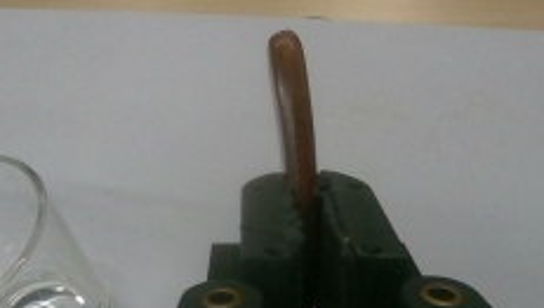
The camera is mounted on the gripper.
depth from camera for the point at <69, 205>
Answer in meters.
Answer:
0.278 m
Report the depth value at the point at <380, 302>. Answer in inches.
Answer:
3.0 in
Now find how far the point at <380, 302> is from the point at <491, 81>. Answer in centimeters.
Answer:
26.7 cm
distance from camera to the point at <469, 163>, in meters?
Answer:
0.269 m
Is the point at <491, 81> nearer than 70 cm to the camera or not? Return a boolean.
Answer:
true
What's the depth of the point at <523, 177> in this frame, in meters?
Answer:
0.260 m
